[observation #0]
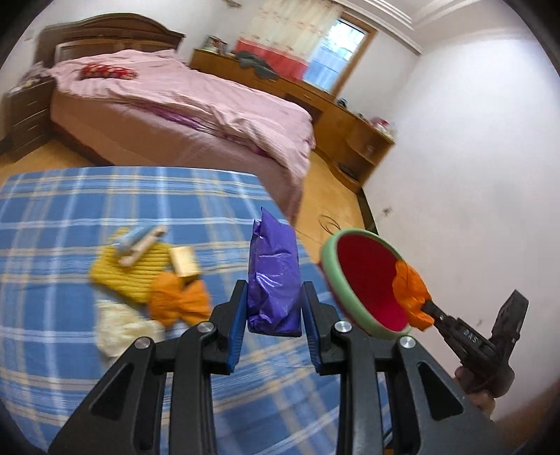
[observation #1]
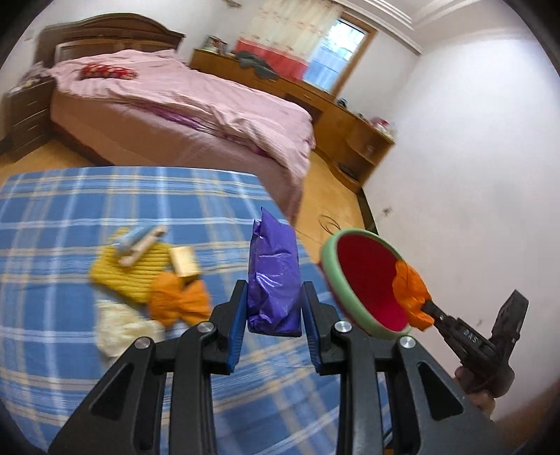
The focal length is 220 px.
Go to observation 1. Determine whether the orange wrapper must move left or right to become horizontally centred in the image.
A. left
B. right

B

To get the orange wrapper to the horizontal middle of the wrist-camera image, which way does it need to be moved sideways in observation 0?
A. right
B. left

A

